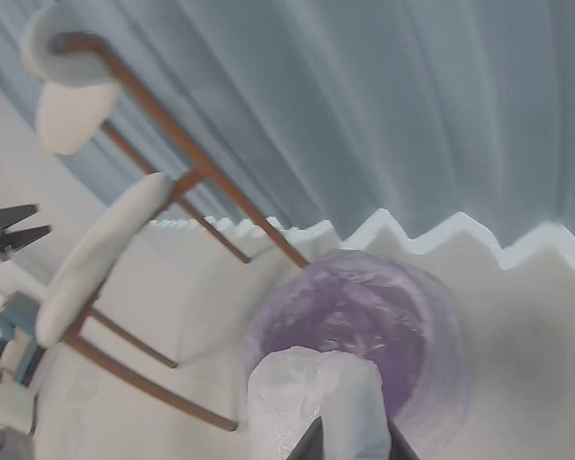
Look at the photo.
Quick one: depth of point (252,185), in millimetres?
Approximately 819 mm.
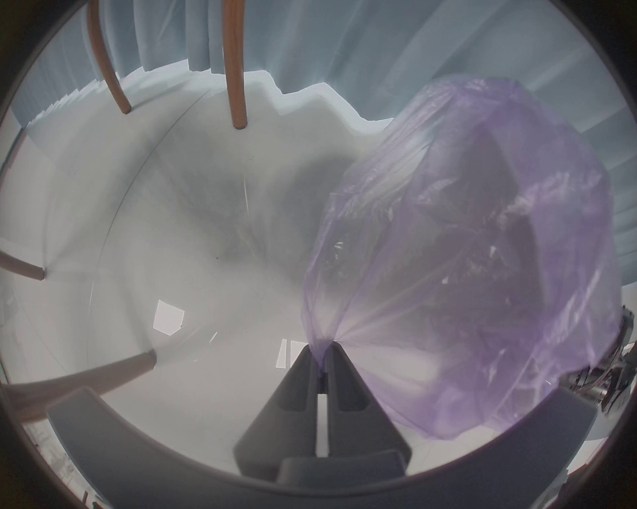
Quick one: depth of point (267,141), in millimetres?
Approximately 277 mm.
